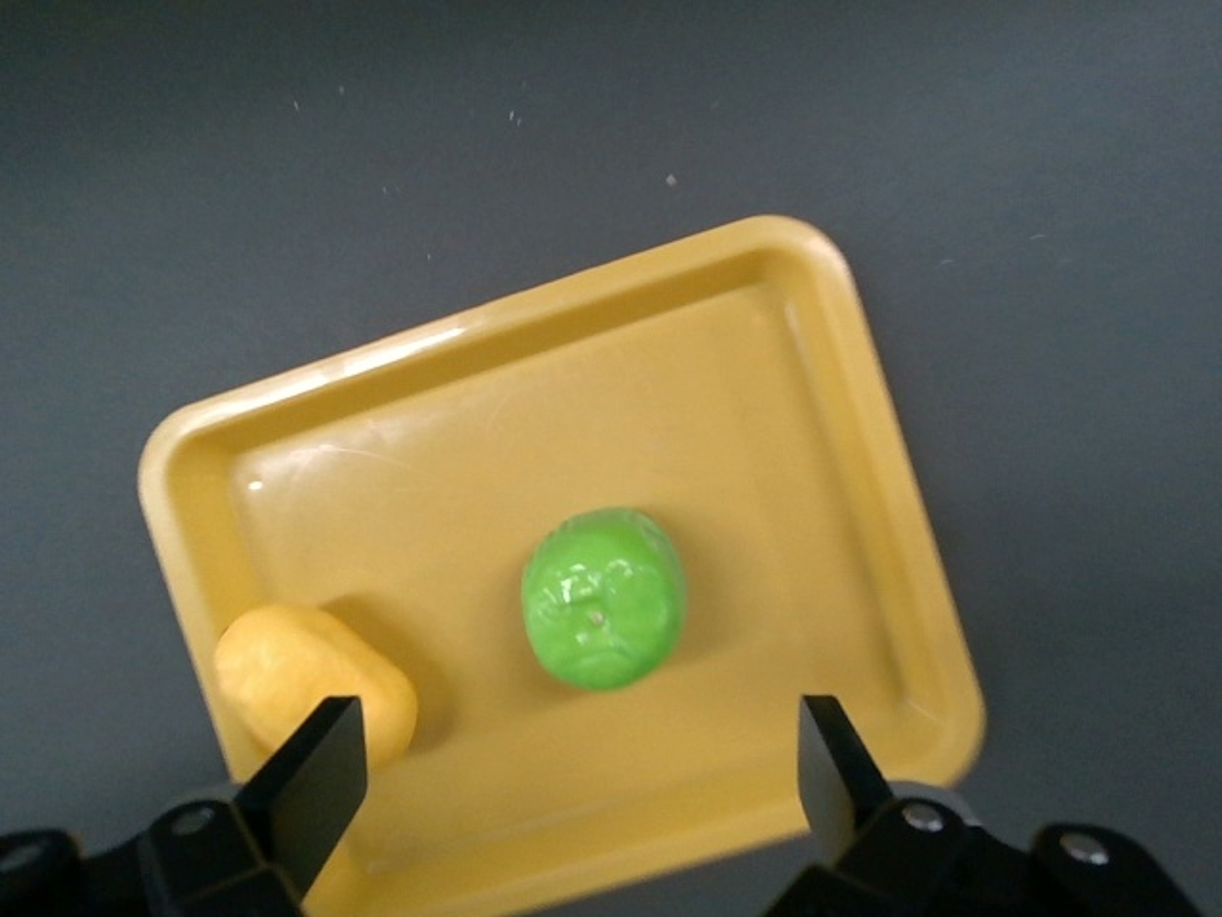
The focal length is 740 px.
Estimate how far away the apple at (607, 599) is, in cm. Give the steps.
True span ≈ 6.6 cm
Edges: (523, 620), (684, 580)
Span in the image = sqrt((684 - 523)^2 + (620 - 580)^2) = 166 px
Depth = focal length * true span / span in the image = 740 * 6.6 / 166 = 29.4 cm
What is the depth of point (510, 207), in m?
0.349
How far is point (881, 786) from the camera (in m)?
0.115
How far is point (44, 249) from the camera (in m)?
0.357
